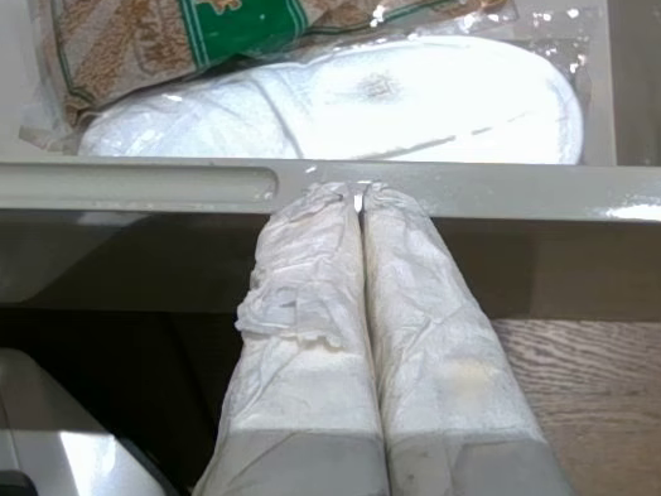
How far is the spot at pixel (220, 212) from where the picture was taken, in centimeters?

About 26.2 cm

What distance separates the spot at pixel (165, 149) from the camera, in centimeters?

About 37.7 cm

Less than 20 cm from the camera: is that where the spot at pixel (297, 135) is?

No

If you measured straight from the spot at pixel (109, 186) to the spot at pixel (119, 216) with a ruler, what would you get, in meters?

About 0.010 m

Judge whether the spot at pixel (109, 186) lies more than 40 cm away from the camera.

No

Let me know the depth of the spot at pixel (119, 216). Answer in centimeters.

About 26.8 cm

